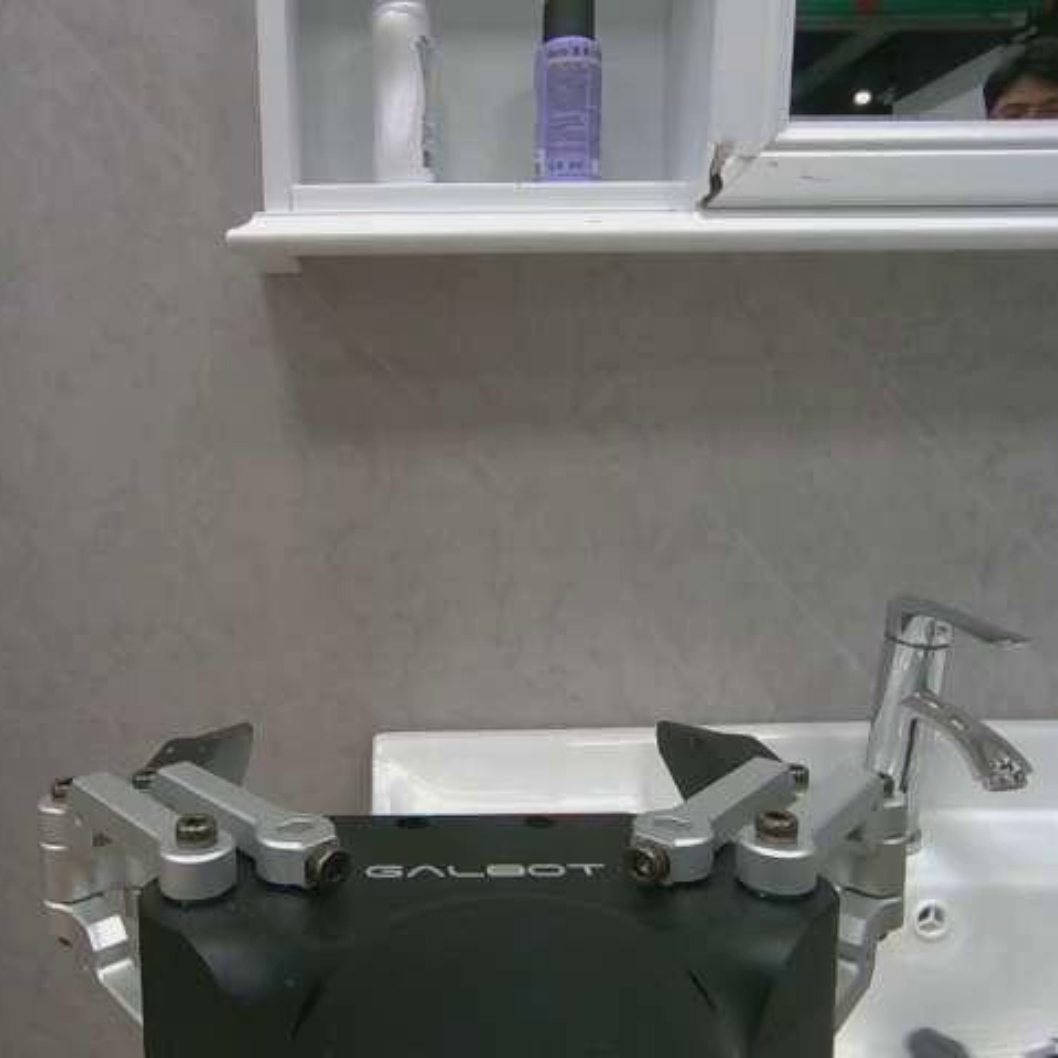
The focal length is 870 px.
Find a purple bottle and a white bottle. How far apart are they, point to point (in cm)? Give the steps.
Purple bottle: pixel (571, 60), depth ~ 55.2 cm
White bottle: pixel (404, 54), depth ~ 55.6 cm
Gap in the image plane ~ 10.7 cm
Depth gap = 55.6 - 55.2 = 0.4 cm
Total distance = sqrt(gap in the image plane**2 + depth gap**2) = sqrt(10.7**2 + 0.4**2) = 10.7 cm
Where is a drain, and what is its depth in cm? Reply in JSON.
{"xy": [929, 920], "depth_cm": 61.5}
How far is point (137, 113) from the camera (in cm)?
63.5
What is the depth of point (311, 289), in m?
0.66
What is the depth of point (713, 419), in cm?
67.5
